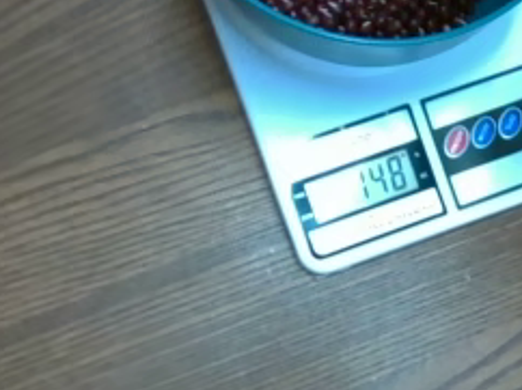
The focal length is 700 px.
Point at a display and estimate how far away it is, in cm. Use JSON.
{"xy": [372, 184], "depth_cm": 33.4}
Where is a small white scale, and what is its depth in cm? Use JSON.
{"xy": [408, 147], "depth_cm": 33.5}
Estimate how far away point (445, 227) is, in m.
0.34
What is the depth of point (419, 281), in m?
0.35
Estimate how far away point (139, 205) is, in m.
0.34
